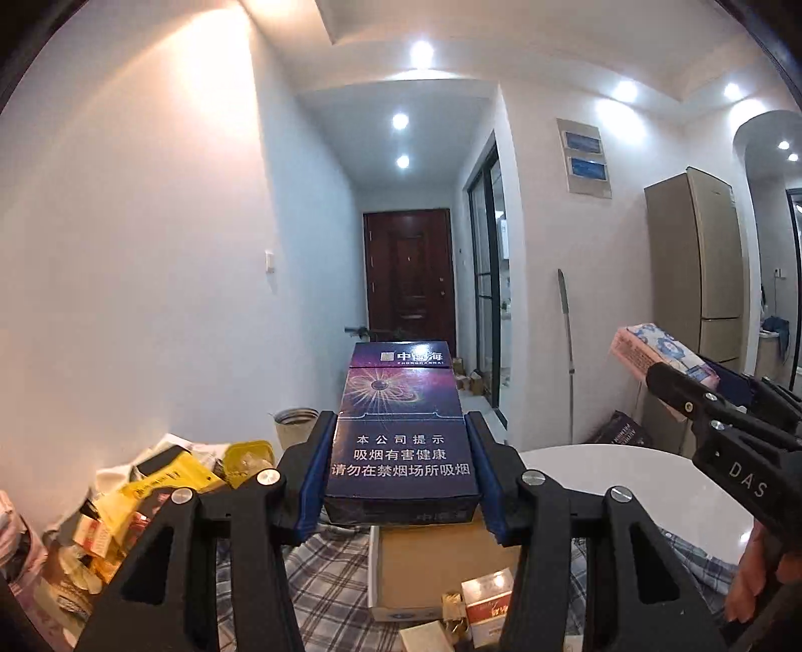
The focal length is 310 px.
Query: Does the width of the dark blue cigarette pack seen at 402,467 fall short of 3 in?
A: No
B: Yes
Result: B
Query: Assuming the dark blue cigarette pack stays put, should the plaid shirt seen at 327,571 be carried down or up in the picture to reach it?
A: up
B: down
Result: A
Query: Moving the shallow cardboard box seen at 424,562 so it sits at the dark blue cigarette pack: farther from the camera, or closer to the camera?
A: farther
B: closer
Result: B
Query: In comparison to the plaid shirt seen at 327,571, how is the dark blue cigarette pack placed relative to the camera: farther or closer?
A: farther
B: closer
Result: B
